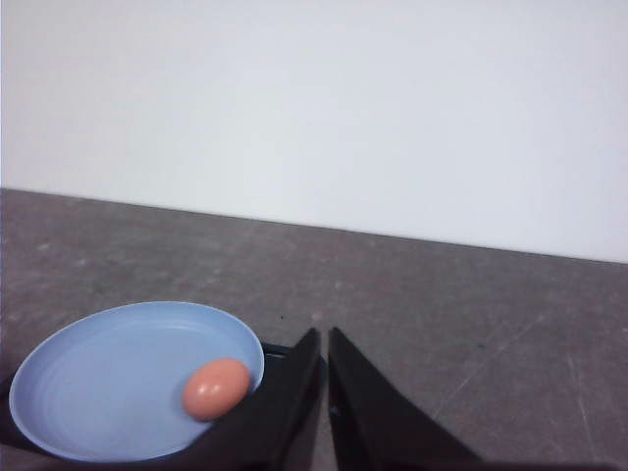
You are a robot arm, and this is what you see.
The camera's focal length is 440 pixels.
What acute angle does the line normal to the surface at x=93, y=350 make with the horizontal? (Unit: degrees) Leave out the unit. 71
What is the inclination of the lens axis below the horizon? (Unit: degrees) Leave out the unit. 24
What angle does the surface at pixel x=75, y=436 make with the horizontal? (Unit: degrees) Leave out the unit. 13
